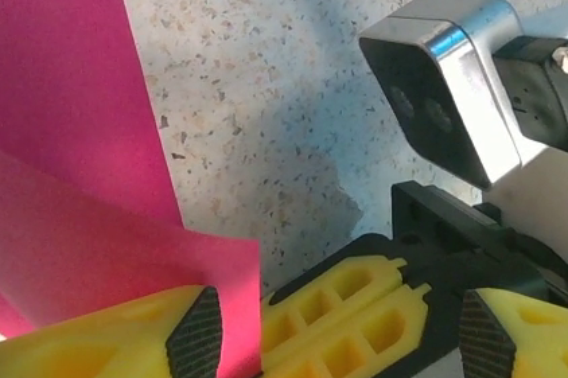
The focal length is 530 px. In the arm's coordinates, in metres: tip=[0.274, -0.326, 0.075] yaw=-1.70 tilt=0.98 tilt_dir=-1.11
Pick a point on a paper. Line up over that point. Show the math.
Paper: pixel (24, 94)
Where the gripper would land: (265, 290)
Gap right in the image ~ -0.031 m
Gap up in the image ~ 0.039 m
Image right, in the arm's axes = (cos(yaw), sin(yaw)) = (cos(-1.70), sin(-1.70)) = (-0.129, -0.992)
Image up, in the arm's axes = (-sin(yaw), cos(yaw)) = (0.992, -0.129)
Move = gap right * image right + gap up * image up = -0.031 * (-0.129, -0.992) + 0.039 * (0.992, -0.129) = (0.043, 0.026) m
Target = tip + move = (0.274, -0.326) + (0.043, 0.026) = (0.317, -0.300) m
Length of the move = sqrt(0.043**2 + 0.026**2) = 0.050 m
Lined up before moving (within 0.02 m)? 0.050 >= 0.02, so no
